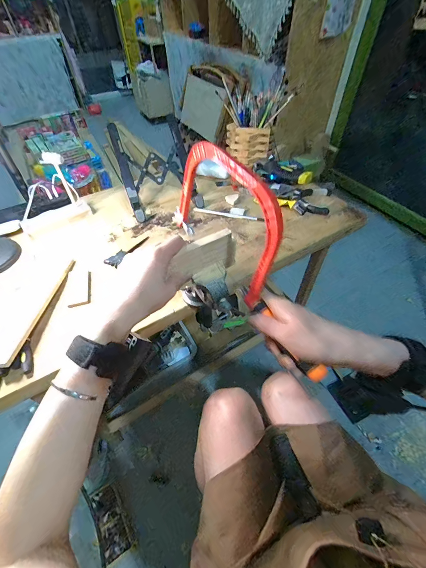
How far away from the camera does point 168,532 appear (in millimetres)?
748

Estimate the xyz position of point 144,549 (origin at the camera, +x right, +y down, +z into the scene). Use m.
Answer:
(-0.184, 0.717, 0.712)

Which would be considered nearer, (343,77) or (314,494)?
(314,494)

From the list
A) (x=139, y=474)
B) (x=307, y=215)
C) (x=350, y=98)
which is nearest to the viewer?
(x=307, y=215)

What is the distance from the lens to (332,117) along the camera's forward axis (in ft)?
4.89

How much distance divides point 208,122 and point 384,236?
1543 millimetres

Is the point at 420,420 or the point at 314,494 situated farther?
the point at 314,494

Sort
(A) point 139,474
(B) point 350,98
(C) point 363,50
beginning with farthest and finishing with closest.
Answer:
(B) point 350,98 > (C) point 363,50 > (A) point 139,474

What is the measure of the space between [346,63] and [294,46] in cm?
33.1

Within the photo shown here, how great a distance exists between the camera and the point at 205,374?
0.98 m

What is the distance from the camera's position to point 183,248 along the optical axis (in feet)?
1.09

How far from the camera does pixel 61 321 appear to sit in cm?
44.0

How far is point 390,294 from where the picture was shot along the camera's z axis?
0.70 meters

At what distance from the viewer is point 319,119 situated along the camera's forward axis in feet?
4.69

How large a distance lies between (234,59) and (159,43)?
0.97m

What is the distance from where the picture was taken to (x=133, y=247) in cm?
54.5

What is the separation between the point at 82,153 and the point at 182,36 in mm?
1080

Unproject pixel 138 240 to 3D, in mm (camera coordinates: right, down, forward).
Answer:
(-157, -92, 559)

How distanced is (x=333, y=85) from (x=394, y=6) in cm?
33.5

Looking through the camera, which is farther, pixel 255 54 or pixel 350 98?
pixel 350 98

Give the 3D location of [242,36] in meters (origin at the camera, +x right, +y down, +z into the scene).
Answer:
(0.149, -1.242, 1.324)

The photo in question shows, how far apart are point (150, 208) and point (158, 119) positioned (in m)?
2.25

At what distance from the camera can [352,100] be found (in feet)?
4.93
